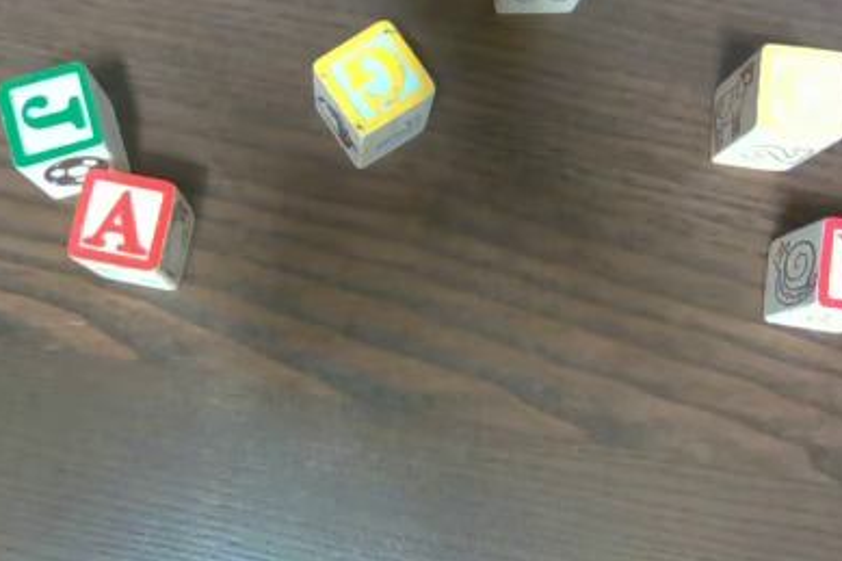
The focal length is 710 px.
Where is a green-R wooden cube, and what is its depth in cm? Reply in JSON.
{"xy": [55, 100], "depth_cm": 22.6}
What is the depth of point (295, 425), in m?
0.248
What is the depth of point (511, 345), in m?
0.250
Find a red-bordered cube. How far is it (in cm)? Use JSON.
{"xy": [135, 217], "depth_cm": 22.3}
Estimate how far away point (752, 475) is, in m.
0.246
